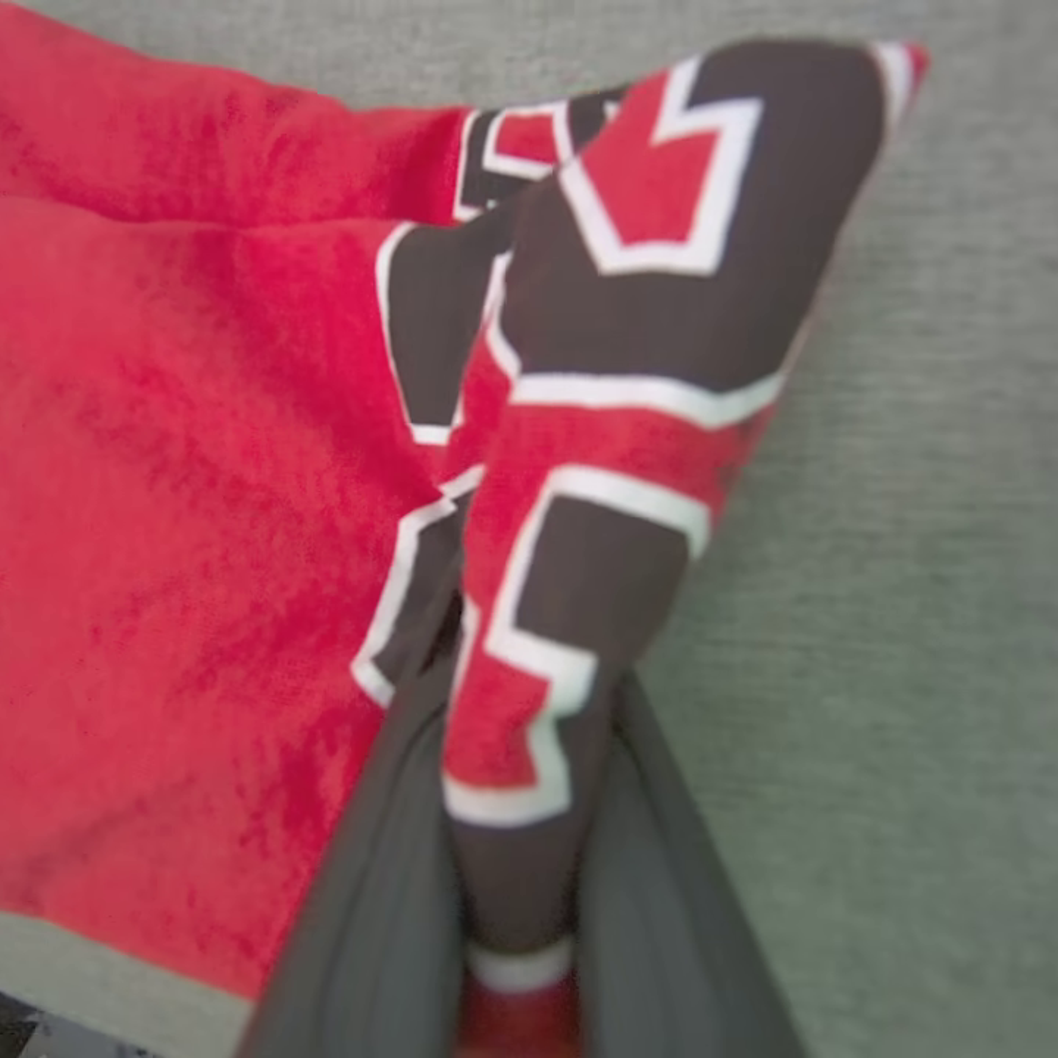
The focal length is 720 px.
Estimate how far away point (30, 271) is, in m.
0.139
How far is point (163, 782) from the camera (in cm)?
13.2
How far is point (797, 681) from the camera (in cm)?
10.7
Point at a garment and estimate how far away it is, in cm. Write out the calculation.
Position in the image: (110, 391)
Endpoints: (201, 977), (289, 90)
Apparent size = √((289 - 201)² + (977 - 90)²) = 891 px
Actual size ≈ 16.4 cm
Distance from the camera = focal length × actual size / apparent size = 720 × 16.4 / 891 = 13.3 cm
